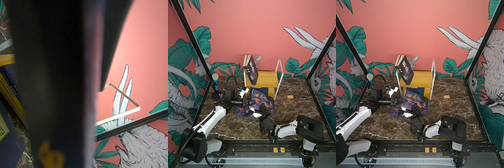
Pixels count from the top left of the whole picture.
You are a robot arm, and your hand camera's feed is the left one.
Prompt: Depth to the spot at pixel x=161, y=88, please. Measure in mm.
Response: The spot at pixel x=161, y=88 sits about 752mm away.

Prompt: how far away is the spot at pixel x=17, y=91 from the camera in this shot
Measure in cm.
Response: Close to 23.2cm.

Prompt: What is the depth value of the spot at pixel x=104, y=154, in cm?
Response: It's roughly 67.8cm from the lens.

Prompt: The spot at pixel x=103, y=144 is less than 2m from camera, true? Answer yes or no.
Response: yes

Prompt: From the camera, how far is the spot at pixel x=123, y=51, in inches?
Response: 24.7in.

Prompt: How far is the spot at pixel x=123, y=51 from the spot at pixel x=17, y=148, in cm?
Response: It comes to 67.2cm.

